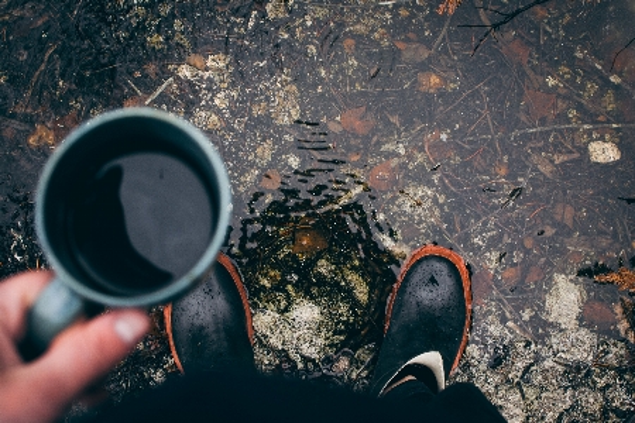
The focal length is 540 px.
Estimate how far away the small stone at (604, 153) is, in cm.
75.6
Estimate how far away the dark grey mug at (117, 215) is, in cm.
41.7
